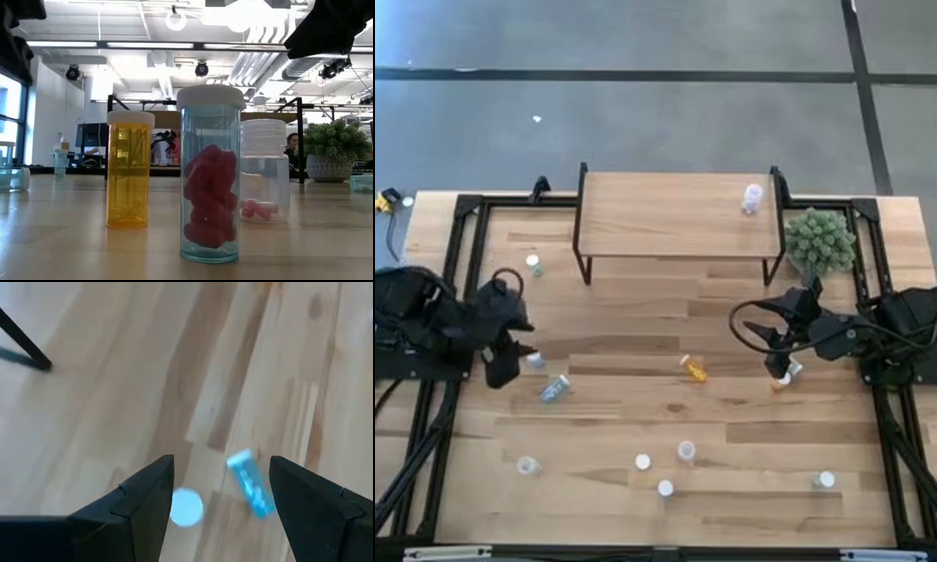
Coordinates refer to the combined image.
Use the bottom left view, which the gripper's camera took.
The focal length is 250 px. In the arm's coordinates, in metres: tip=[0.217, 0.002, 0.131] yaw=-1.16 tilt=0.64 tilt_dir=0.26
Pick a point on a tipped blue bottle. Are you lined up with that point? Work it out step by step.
Tipped blue bottle: pixel (249, 482)
Where the gripper would land, going straight down: (198, 484)
Gap right in the picture ≈ 0.051 m
Gap up in the picture ≈ 0.002 m
Picture right, in the arm's axes = (cos(yaw), sin(yaw)) = (cos(-1.16), sin(-1.16)) = (0.399, -0.917)
Picture up, in the arm's axes = (-sin(yaw), cos(yaw)) = (0.917, 0.399)
Move = gap right · picture right + gap up · picture up = 0.051 · (0.399, -0.917) + 0.002 · (0.917, 0.399) = (0.022, -0.046) m
Goal = tip + move = (0.217, 0.002) + (0.022, -0.046) = (0.239, -0.044) m
Length of the move = √(0.022² + (-0.046)²) = 0.051 m
Lined up (within 0.02 m)? 0.051 ≥ 0.02, so no
